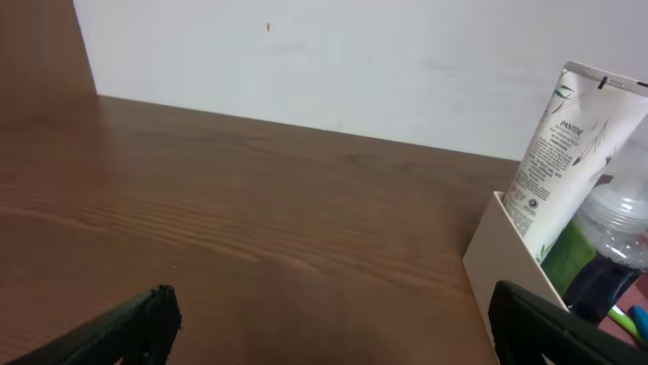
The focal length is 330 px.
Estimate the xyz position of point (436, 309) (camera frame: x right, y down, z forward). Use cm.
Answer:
(10.1, 11.6, 30.1)

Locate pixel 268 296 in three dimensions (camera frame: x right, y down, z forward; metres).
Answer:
(-0.052, 0.101, 0.294)

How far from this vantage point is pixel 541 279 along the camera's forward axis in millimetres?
220

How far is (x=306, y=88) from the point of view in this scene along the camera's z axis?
58.9 centimetres

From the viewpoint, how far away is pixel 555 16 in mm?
476

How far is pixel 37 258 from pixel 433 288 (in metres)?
0.38

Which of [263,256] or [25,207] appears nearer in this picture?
[263,256]

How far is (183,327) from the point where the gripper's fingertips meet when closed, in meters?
0.22

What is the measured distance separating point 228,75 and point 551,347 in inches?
24.45

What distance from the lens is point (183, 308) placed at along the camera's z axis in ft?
0.90

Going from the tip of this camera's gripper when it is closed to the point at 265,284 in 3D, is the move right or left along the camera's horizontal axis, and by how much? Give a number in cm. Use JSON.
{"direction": "left", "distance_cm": 5.6}

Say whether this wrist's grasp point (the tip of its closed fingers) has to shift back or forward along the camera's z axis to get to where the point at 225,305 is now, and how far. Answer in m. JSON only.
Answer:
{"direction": "forward", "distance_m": 0.186}

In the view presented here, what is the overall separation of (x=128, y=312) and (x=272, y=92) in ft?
1.85

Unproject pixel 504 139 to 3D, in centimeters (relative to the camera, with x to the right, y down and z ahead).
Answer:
(31.5, -7.9, 58.0)

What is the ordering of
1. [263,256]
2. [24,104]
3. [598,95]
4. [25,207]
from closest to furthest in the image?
[598,95], [263,256], [25,207], [24,104]

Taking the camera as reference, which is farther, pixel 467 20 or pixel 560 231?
pixel 467 20

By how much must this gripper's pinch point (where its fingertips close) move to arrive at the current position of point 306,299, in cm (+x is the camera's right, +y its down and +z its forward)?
(-1.8, 7.1, 20.1)

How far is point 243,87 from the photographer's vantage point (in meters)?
0.61

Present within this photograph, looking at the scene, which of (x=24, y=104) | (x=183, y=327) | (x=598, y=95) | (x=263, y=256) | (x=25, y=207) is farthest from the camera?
(x=24, y=104)

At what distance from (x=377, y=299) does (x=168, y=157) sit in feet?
1.18

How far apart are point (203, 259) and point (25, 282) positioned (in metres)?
0.14

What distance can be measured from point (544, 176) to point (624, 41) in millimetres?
404

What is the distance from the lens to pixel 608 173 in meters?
0.25

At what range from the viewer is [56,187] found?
0.40 metres

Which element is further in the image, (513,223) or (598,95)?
(513,223)

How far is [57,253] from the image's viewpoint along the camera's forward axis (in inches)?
12.17

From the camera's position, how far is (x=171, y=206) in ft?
1.27
